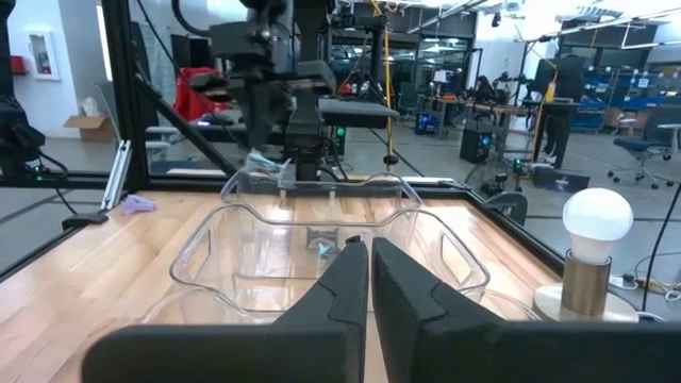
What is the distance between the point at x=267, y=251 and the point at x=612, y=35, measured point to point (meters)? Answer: 5.612
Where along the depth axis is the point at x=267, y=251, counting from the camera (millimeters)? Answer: 493
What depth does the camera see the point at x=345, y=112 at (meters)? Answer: 1.136
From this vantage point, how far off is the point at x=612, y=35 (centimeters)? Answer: 430.5
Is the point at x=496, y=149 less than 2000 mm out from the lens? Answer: nope
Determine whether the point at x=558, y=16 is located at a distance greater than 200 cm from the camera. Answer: yep
